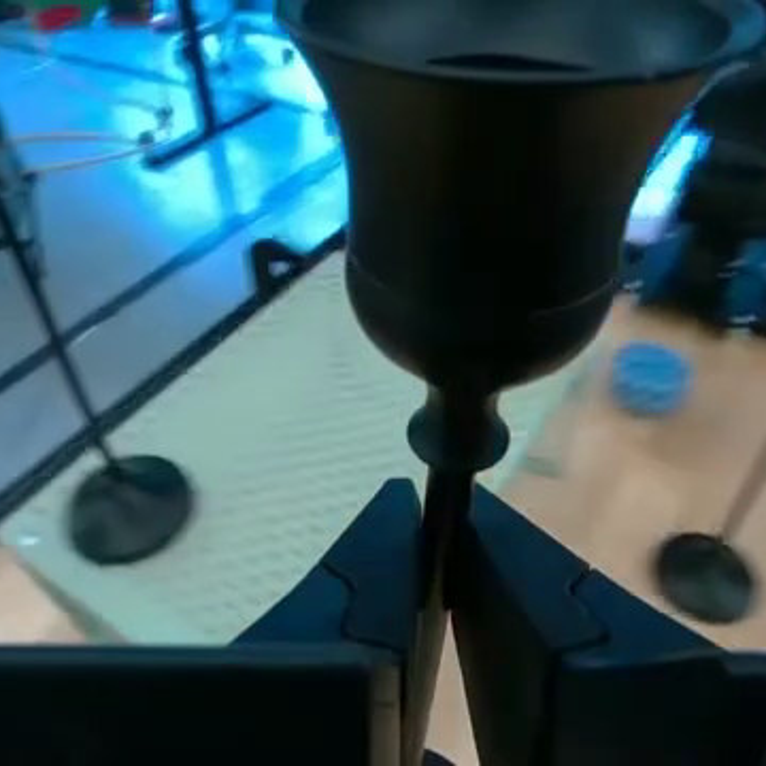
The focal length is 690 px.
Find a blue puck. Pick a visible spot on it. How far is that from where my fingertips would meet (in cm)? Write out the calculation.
Where the fingertips would meet: pixel (427, 510), depth ~ 11.0 cm
Blue puck: pixel (647, 384), depth ~ 57.6 cm
Ahead = object depth - fingertip depth = 57.6 - 11.0 = 46.6 cm
Right of the fingertips ~ 22.8 cm
Down from the fingertips ~ -2.4 cm
Distance = sqrt(ahead**2 + right**2 + down**2) = sqrt(46.6**2 + 22.8**2 + (-2.4)**2) = 51.9 cm
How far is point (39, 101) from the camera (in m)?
3.560
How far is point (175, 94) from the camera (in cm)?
351.4
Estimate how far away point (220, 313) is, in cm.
218.0
